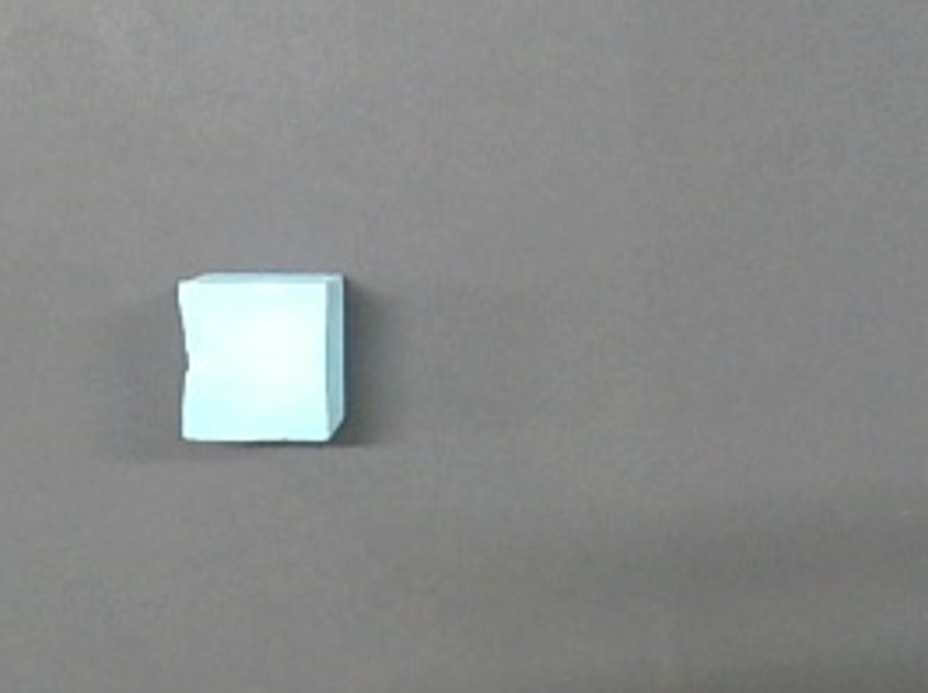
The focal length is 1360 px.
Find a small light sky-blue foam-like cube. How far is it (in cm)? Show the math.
Pixel: (264, 334)
Opposite edges: (260, 274), (260, 439)
Span in the image = 439 - 274 = 165 px
Real span ≈ 6.5 cm
Distance = focal length × real span / span in the image = 1360 × 6.5 / 165 = 53.6 cm
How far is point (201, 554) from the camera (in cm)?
61.0
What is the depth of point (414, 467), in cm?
60.0
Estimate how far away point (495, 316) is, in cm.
58.5
